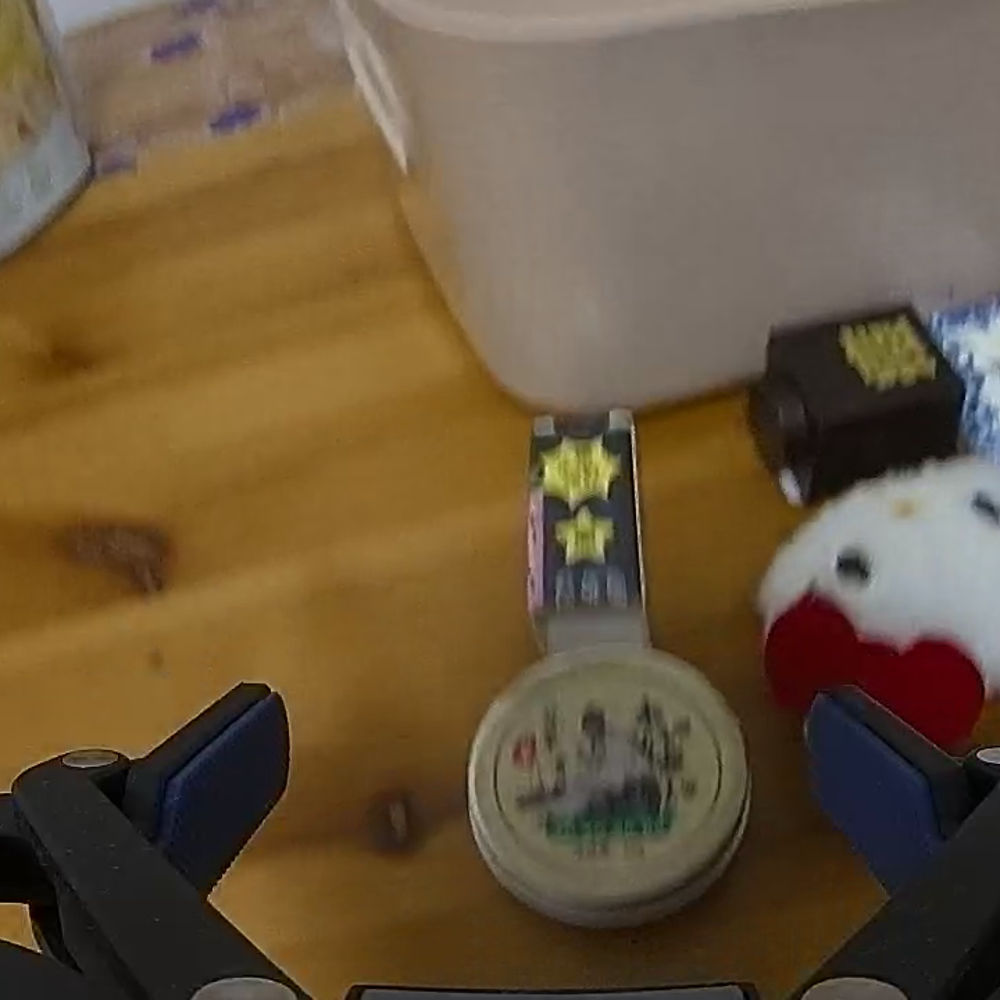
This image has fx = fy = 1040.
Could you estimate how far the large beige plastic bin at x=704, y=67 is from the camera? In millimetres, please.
Its depth is about 183 mm.
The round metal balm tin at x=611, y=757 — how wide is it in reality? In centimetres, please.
Around 5.1 cm, I'd say.
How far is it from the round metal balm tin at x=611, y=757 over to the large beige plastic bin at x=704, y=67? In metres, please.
Close to 0.129 m.
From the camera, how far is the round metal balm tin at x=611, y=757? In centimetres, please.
18.6 cm.
